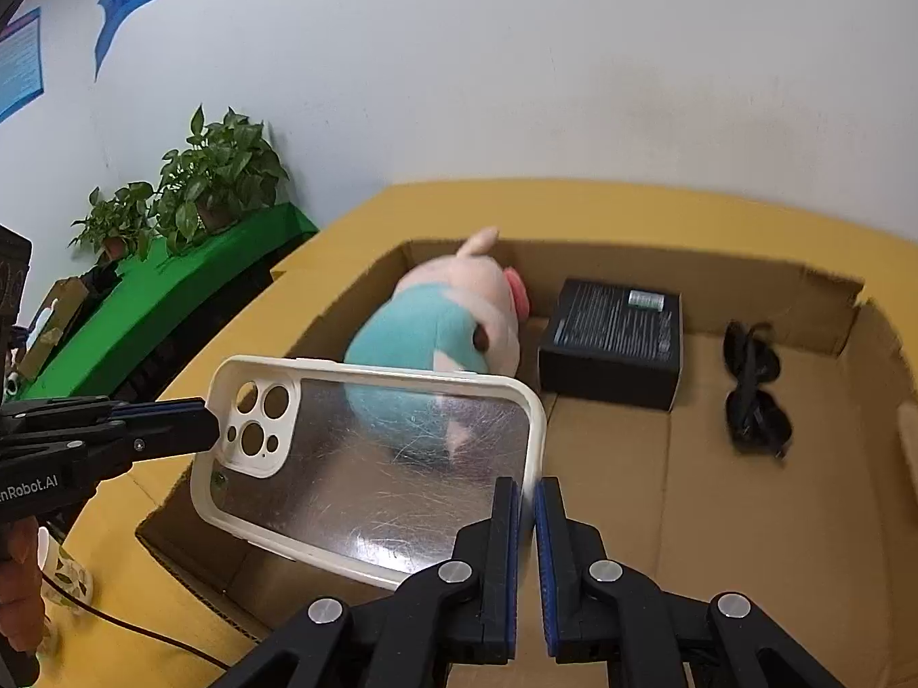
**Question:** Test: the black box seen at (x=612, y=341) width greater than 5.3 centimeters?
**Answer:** yes

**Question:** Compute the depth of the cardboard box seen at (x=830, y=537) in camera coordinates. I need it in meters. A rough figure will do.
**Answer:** 0.20 meters

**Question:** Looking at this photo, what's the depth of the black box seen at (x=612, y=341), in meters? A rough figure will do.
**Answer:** 0.29 meters

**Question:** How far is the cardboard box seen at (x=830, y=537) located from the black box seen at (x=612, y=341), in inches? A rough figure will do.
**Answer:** 8 inches

